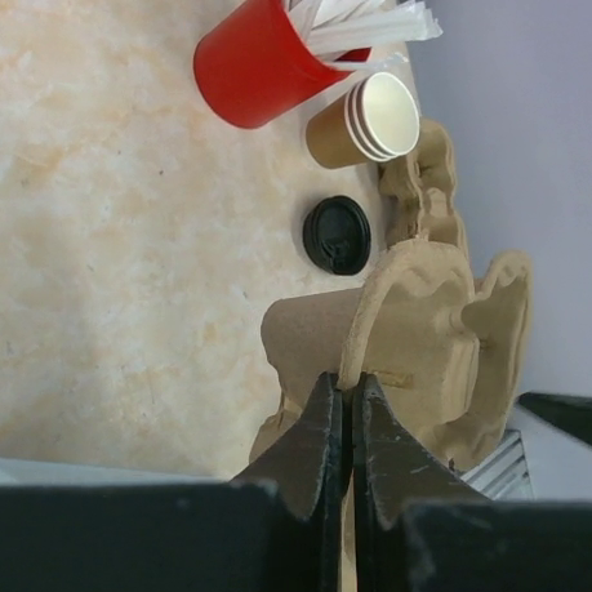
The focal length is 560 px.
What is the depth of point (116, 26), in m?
0.511
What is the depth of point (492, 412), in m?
0.229
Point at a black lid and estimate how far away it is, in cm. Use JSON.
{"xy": [334, 226], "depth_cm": 65.4}
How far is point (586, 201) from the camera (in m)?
0.763
